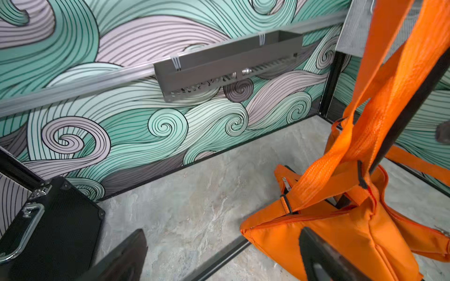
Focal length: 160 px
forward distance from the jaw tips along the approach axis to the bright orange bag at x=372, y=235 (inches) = 2.2
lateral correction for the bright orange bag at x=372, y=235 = right
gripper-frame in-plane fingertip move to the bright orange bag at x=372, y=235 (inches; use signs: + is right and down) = (6.9, 3.3)
